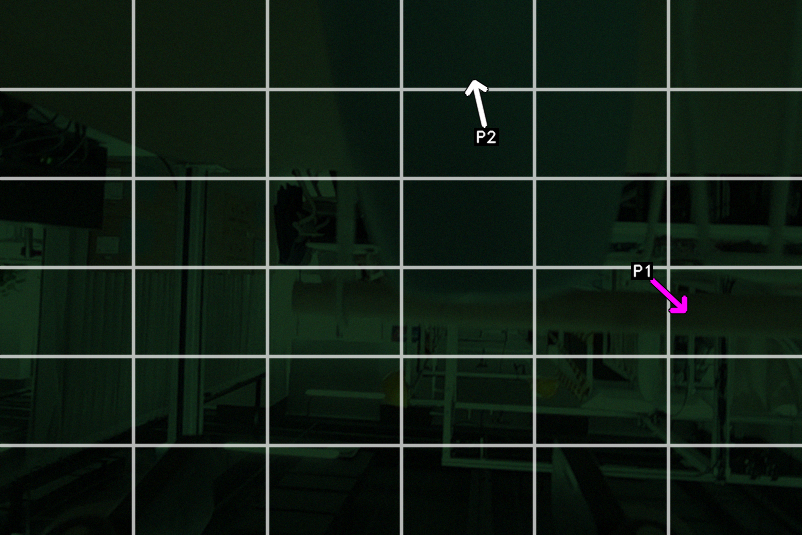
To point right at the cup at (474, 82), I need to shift 0.9 in to the right and 4.1 in up.
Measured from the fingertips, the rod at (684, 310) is 4.1 in away.
